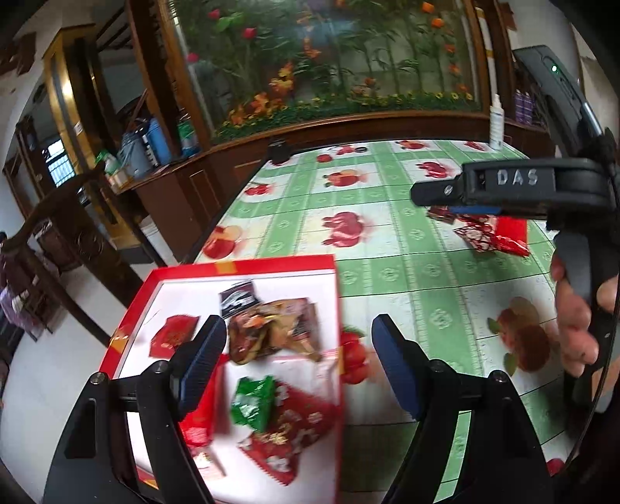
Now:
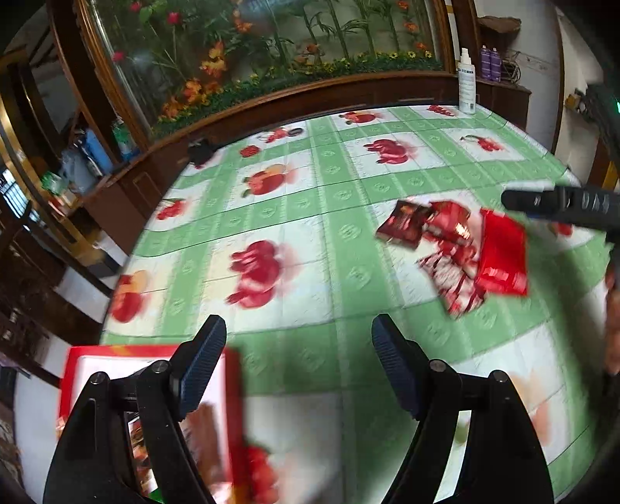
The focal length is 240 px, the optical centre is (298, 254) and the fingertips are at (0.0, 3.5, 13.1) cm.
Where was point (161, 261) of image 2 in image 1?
[254, 221]
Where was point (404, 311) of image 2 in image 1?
[447, 253]
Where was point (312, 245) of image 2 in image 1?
[384, 216]
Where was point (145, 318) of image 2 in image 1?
[241, 255]
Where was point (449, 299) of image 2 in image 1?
[476, 249]
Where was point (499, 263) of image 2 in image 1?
[508, 234]
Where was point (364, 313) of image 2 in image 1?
[423, 252]
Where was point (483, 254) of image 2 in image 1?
[497, 229]
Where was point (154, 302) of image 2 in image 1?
[249, 246]
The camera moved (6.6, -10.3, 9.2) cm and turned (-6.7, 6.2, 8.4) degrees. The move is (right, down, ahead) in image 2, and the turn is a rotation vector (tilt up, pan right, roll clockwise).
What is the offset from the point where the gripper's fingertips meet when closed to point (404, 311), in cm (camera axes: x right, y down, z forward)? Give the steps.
Match in image 1: (447, 253)
Lens distortion: too large to triangulate
Depth ~ 17.9 cm
Right of the camera ~ 8.7 cm
Down from the camera ~ 4.7 cm
Offset = (right, down, depth) - fingertips = (8.7, 4.7, 17.9) - (0.0, 3.5, 13.1) = (8.7, 1.2, 4.8) cm
Between the fingers? no
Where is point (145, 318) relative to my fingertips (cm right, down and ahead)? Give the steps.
Match in image 1: (241, 255)
Lens distortion: too large to triangulate
Depth ~ 24.8 cm
Right of the camera ~ -19.1 cm
Down from the camera ~ 8.0 cm
Offset = (right, down, depth) - fingertips = (-19.1, 8.0, 24.8) - (0.0, 3.5, 13.1) = (-19.1, 4.5, 11.7) cm
Between the fingers? no
